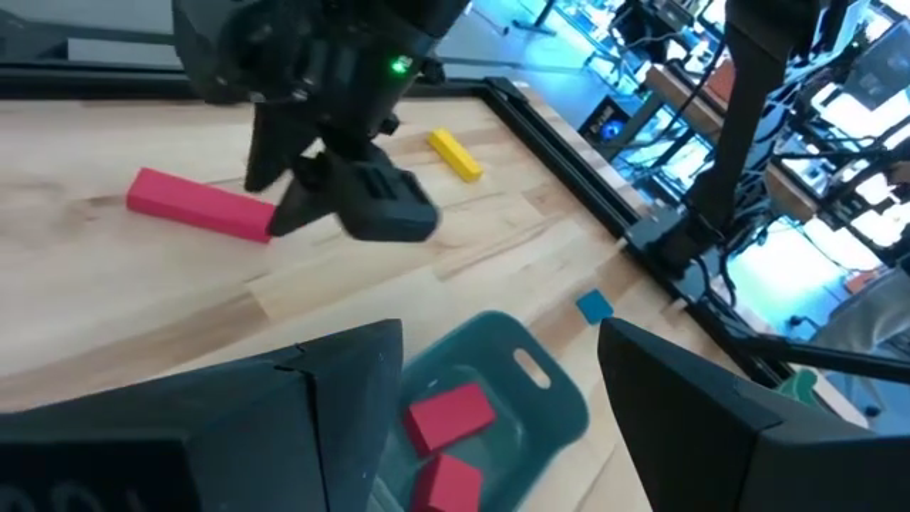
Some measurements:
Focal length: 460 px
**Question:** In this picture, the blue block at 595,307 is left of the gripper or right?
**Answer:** Right.

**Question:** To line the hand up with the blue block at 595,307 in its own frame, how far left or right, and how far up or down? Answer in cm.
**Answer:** Right by 13.2 cm and down by 15.8 cm.

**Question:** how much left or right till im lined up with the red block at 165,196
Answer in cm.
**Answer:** Left by 20.8 cm.

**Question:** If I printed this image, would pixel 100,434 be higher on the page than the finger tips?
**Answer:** No.

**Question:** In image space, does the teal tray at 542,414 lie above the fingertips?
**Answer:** No.

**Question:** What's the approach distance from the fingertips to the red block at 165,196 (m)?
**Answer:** 0.205 m.

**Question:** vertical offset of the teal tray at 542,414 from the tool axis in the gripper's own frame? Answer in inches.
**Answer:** Down by 6.3 in.

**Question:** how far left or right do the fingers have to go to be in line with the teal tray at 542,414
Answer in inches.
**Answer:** Right by 1.9 in.

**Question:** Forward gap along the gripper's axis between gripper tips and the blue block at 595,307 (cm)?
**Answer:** 34.5 cm.

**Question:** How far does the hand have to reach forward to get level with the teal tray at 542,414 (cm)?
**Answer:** 17.6 cm.

